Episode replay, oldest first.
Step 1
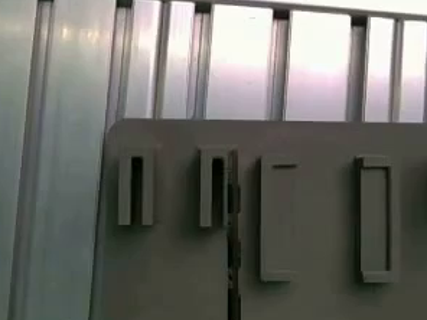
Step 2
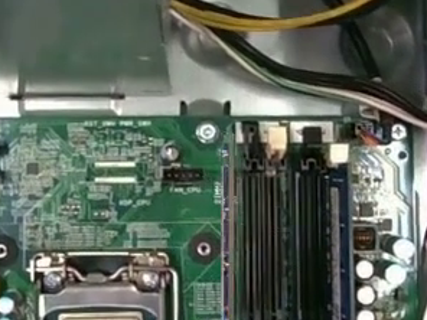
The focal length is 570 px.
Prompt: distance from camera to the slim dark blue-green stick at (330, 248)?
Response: 201 mm.

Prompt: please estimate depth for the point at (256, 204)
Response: 212 mm.

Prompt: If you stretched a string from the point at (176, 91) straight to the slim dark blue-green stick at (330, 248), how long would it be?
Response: 84 mm.

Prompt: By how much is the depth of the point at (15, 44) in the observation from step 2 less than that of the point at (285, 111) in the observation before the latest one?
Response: 154 mm.

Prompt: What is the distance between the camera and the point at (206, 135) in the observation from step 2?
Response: 214 mm.

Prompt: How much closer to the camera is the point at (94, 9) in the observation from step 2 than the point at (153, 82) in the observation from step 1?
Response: 181 mm.

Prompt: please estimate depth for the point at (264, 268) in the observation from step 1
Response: 264 mm.

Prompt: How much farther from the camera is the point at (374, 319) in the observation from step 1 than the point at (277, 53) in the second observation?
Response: 50 mm.

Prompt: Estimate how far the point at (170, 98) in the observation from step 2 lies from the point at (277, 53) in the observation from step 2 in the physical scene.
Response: 46 mm.

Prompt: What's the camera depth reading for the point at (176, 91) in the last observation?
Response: 225 mm.

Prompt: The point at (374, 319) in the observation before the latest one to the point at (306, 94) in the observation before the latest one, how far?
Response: 113 mm.

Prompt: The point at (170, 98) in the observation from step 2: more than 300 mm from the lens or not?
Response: No.

